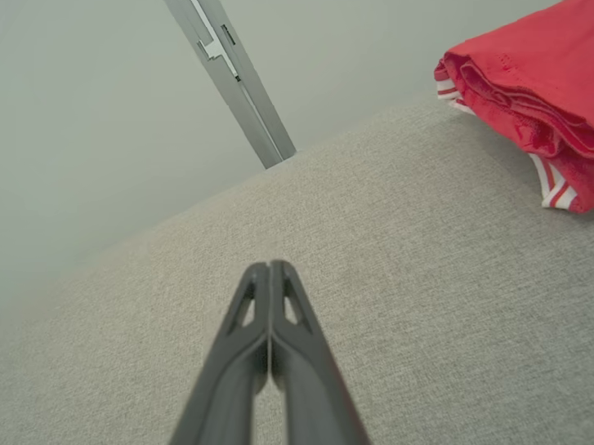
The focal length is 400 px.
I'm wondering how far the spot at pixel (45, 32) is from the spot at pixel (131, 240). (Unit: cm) 37.0
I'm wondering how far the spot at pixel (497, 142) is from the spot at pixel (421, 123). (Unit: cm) 8.2
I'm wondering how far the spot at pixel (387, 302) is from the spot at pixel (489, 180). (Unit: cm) 11.2
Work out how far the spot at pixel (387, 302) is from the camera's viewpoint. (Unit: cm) 23.8
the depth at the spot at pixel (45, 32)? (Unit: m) 0.573
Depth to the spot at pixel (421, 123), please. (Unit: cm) 37.5
